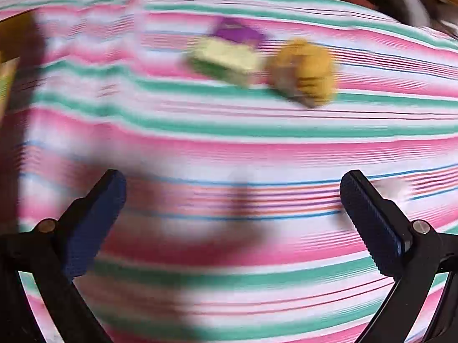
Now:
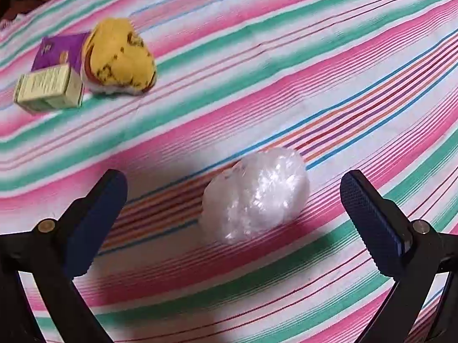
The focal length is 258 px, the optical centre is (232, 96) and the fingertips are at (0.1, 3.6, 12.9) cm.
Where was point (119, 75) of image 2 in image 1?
[320, 88]
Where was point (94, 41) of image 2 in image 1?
[306, 52]
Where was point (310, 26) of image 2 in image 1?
[419, 113]
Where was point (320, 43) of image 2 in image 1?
[422, 128]
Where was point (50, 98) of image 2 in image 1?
[232, 72]
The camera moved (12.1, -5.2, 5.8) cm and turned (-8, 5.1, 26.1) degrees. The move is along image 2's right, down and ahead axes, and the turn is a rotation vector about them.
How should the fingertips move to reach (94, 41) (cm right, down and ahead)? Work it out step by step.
Match in image 1: (306, 52)
Lens distortion: too large to triangulate
Estimated depth ≈ 17.9 cm
Right of the camera ≈ -10.9 cm
Down from the camera ≈ -4.3 cm
Offset = (right, down, depth) - fingertips = (-10.9, -4.3, 17.9) - (0.1, 3.6, 12.9) = (-11.0, -7.9, 5.0) cm
Would closing now pinch that exact spot? no
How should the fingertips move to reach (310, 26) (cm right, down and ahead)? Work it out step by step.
Match in image 1: (419, 113)
Lens distortion: too large to triangulate
Estimated depth ≈ 22.3 cm
Right of the camera ≈ 7.1 cm
Down from the camera ≈ -6.4 cm
Offset = (right, down, depth) - fingertips = (7.1, -6.4, 22.3) - (0.1, 3.6, 12.9) = (7.0, -10.0, 9.4) cm
Would closing now pinch that exact spot? no
